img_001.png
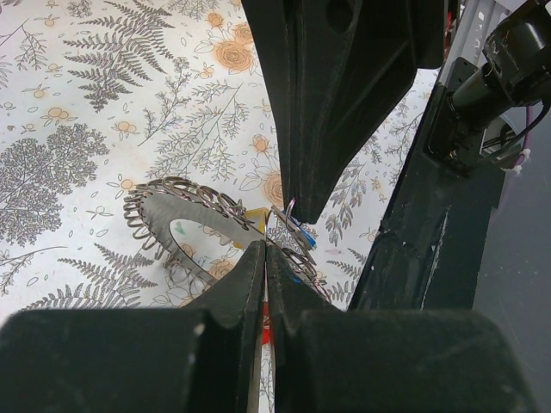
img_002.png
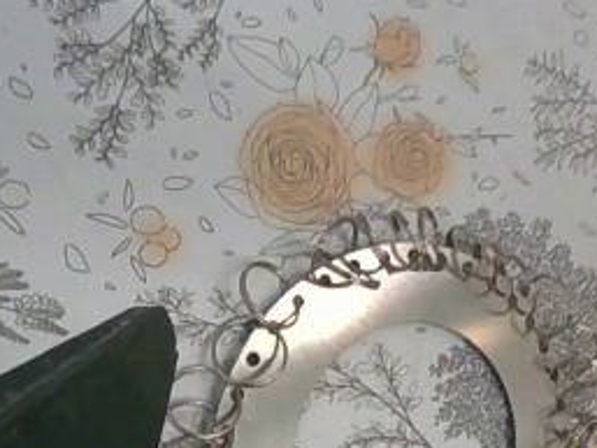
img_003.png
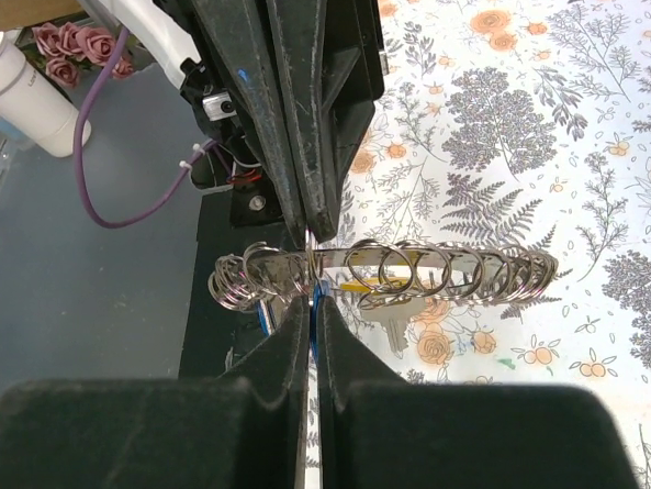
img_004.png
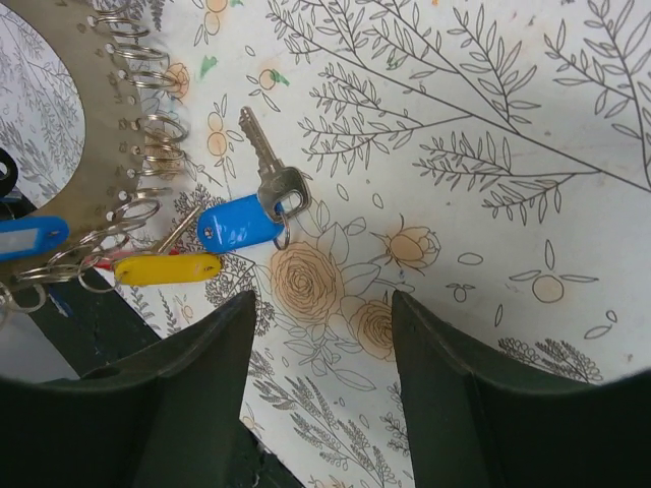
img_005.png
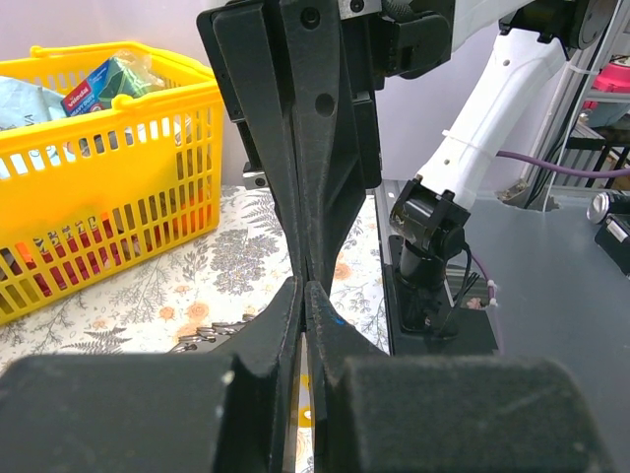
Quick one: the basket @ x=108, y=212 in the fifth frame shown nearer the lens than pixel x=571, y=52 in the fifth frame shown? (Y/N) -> N.
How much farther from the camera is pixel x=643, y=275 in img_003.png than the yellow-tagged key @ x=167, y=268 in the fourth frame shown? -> 14.8 cm.
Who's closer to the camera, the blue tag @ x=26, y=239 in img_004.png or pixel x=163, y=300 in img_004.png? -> The blue tag @ x=26, y=239 in img_004.png.
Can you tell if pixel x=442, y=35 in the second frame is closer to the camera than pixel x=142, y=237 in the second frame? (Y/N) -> N.
